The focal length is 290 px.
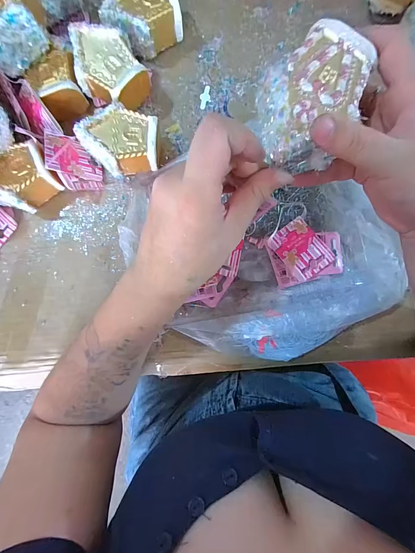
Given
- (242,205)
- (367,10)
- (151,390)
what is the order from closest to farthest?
(242,205)
(367,10)
(151,390)

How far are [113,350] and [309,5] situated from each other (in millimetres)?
456

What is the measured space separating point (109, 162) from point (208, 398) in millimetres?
336

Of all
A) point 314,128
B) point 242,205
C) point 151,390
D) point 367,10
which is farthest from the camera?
point 151,390

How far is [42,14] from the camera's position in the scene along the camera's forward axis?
0.296 meters

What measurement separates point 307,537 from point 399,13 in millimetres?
503

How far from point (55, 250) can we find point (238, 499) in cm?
31.2

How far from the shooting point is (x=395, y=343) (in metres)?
0.333

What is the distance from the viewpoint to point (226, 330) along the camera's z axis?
321 millimetres

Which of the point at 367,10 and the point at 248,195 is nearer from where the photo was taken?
the point at 248,195

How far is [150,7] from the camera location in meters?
0.310

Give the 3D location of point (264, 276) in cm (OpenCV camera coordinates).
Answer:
(6.4, 0.0, 32.4)

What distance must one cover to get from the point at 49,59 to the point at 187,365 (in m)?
0.375

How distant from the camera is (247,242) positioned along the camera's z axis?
327mm

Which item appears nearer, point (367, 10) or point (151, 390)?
point (367, 10)

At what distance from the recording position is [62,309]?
33.8 cm

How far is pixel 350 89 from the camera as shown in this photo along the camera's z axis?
0.184 meters

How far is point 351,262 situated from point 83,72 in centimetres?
34.6

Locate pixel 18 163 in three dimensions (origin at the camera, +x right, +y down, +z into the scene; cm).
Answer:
(-20.3, -12.1, 30.8)

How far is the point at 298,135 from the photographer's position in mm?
181

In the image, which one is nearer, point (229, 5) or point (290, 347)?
point (290, 347)

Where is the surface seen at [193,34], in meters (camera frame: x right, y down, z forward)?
(-0.017, -0.296, 0.352)

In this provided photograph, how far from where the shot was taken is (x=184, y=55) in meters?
0.350
